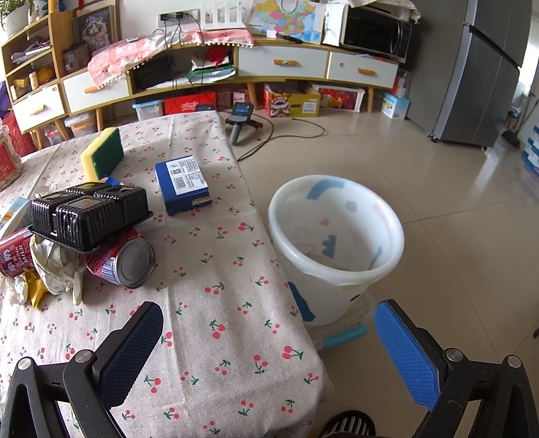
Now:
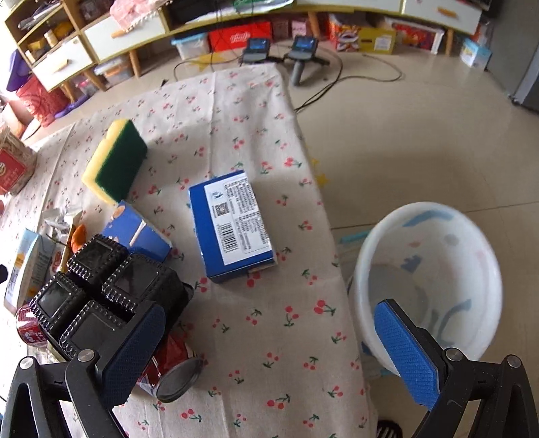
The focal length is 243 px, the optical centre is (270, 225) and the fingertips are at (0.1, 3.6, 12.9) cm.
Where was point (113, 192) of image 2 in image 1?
[100, 171]
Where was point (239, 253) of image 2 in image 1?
[186, 189]
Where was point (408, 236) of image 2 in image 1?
[316, 213]
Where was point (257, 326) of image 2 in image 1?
[197, 237]
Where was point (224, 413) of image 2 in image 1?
[168, 303]
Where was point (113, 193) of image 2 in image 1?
[100, 172]
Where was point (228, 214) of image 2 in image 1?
[180, 173]
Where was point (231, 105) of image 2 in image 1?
[184, 131]
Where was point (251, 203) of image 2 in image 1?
[195, 168]
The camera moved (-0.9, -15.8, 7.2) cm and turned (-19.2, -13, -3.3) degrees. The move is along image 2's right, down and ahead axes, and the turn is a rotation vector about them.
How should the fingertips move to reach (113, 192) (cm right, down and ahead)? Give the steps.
Match in image 1: (100, 171)
Lens distortion: too large to triangulate
Depth by eye ≈ 22.4 cm
Right of the camera ≈ -17.1 cm
Down from the camera ≈ -3.6 cm
Offset = (right, down, depth) − fingertips = (-17.1, -3.6, 22.4) − (0.1, 3.6, 12.9) = (-17.2, -7.2, 9.5) cm
Between the fingers? no
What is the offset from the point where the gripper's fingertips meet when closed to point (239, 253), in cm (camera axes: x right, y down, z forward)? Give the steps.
Match in image 1: (186, 189)
Lens distortion: small
Corrected for the turn = (186, 189) rotated by (19.2, 13, 3.3) degrees = (243, 98)
Shift in y = 98 − 253 = -155 px
Pixels from centre = 98 − 225 = -127 px
Depth = (focal length × move down − pixels from centre × move ahead) / shift = (243 × (-15.8) − (-127) × 7.2) / (-155) = (-3839.4 − (-914.4)) / (-155) = -2925 / (-155) = 18.9 cm
Right of the camera = (x − centre x) × depth / focal length = (239 − 270) × 18.9 / 243 = -2.4 cm
Down from the camera = (y − centre y) × depth / focal length = (253 − 225) × 18.9 / 243 = 2.2 cm
Offset = (right, down, depth) − fingertips = (-2.4, 2.2, 18.9) − (0.1, 3.6, 12.9) = (-2.5, -1.4, 6.0) cm
Between the fingers? no
